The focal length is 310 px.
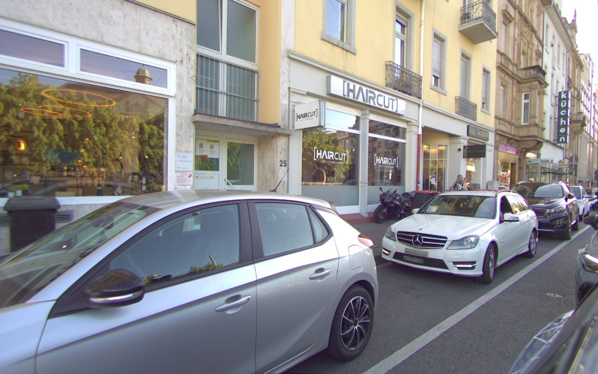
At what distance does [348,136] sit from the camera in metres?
10.1

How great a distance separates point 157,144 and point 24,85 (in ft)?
12.3

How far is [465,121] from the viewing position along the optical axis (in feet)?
49.7

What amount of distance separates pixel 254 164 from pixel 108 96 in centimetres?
353

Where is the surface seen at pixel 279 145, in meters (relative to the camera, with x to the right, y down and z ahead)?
(-0.39, -0.91, 7.71)

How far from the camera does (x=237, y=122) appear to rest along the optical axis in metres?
6.66

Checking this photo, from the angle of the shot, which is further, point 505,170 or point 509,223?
point 505,170

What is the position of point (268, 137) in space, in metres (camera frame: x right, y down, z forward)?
(-0.67, -1.13, 7.98)

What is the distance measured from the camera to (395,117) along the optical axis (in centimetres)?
1148

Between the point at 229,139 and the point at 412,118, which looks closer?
the point at 229,139

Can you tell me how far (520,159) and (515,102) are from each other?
12.5 feet

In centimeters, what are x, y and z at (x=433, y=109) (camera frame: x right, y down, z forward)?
(581, -298, 1296)

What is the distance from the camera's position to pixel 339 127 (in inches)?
372

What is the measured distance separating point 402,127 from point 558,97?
27826 mm

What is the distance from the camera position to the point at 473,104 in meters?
15.6

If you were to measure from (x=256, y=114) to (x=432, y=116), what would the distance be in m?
8.28

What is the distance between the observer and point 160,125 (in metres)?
6.82

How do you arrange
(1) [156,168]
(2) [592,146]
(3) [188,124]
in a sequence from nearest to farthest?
(3) [188,124], (1) [156,168], (2) [592,146]

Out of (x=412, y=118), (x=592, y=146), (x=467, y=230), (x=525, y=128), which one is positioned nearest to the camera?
(x=467, y=230)

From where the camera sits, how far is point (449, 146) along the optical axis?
51.1 feet

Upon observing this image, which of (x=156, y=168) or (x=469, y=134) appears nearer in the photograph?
(x=156, y=168)

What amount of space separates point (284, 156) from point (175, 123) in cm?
274

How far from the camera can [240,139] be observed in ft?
26.2
